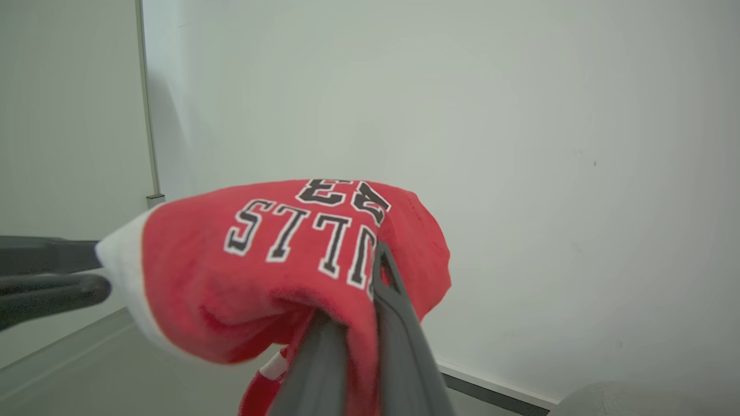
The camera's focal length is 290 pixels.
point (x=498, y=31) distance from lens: 48.1 centimeters.
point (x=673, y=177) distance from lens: 43.6 centimeters.
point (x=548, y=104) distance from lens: 48.2 centimeters.
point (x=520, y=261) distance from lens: 57.7 centimeters.
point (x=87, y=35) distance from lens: 57.2 centimeters.
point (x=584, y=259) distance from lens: 52.6 centimeters.
